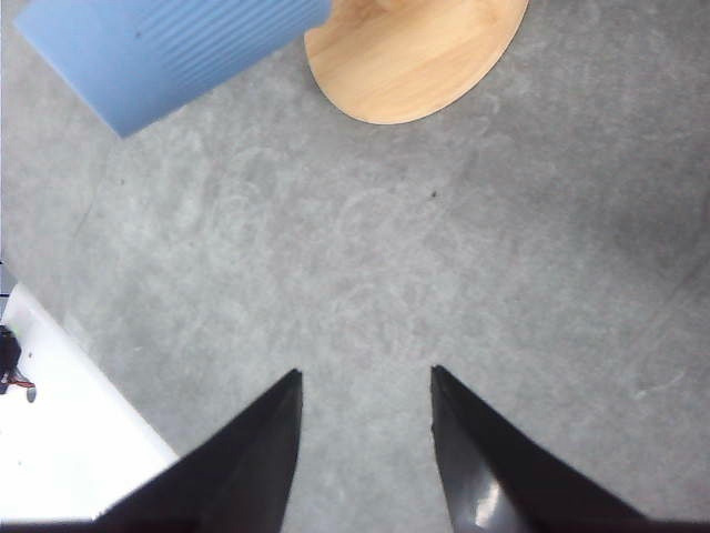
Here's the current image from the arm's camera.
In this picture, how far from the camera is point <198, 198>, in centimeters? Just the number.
39.7

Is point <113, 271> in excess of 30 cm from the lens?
Yes

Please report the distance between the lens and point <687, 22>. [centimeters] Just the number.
23.3

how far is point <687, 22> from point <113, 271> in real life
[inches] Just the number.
17.4

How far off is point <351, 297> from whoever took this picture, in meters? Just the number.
0.315

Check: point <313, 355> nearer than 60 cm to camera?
Yes

